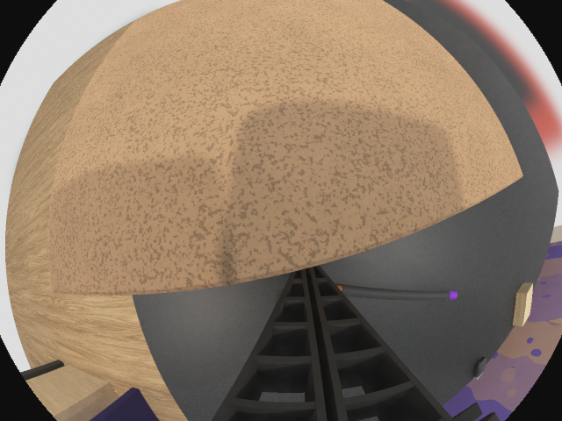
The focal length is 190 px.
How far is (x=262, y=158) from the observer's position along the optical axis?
32mm

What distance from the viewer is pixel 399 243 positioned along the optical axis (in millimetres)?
120

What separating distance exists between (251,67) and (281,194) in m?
0.034

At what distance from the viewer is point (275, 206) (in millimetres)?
30

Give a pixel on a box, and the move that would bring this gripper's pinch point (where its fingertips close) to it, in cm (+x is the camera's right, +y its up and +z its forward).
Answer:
[264, 146], offset (-1.7, 4.7, -7.8)

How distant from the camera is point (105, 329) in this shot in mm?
594

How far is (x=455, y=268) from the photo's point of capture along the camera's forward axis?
0.116 meters

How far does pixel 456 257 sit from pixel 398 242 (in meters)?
0.076

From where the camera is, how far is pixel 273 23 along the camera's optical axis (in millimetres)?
44

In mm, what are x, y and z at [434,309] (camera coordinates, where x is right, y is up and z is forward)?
(128, -83, 108)

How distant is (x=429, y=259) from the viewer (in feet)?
0.386

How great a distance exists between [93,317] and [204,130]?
54.42 inches

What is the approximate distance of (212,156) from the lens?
0.032 metres

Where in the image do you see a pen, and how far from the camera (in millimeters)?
(395, 294), 105 millimeters

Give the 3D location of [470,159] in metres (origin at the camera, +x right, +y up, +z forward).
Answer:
(0.055, 0.015, 0.035)

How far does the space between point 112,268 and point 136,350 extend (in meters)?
1.147
